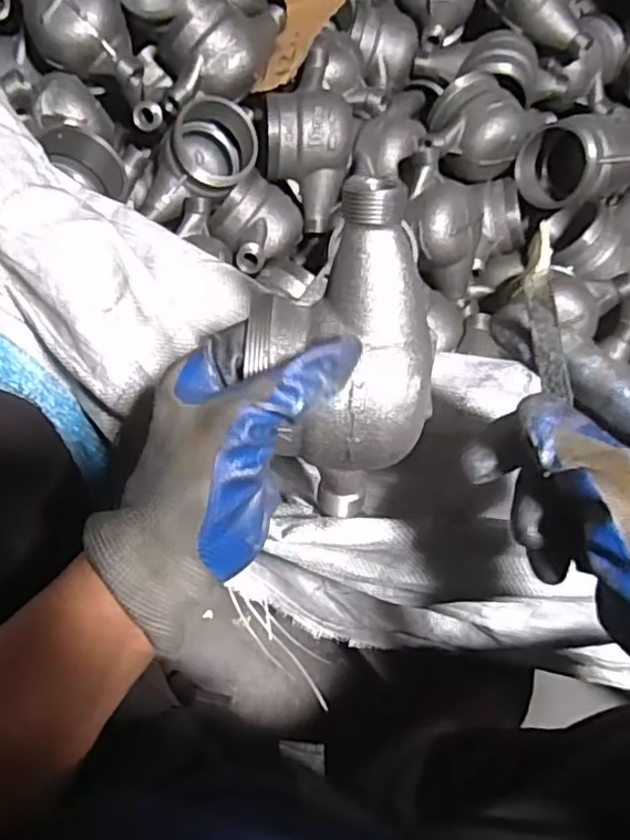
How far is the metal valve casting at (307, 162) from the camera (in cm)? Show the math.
Edges: (316, 89), (313, 234)
Actual size ~ 13.9 cm
Size in pixels = sqrt((316 - 313)**2 + (234 - 89)**2) = 145 px
Focal length ~ 670 px
Depth = focal length * actual size / size in pixels = 670 * 13.9 / 145 = 64.2 cm
